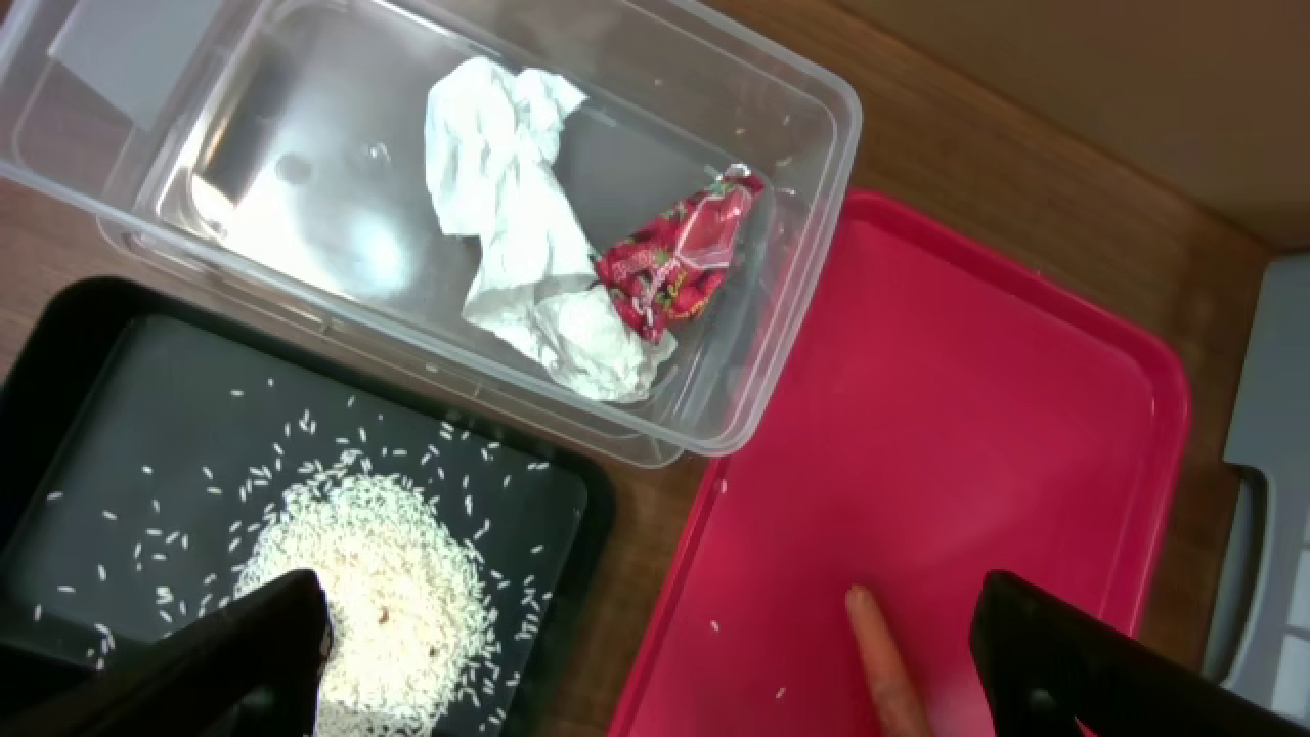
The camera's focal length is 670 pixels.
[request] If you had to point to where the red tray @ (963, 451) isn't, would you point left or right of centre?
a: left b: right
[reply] a
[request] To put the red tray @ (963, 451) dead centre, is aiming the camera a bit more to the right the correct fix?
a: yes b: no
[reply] a
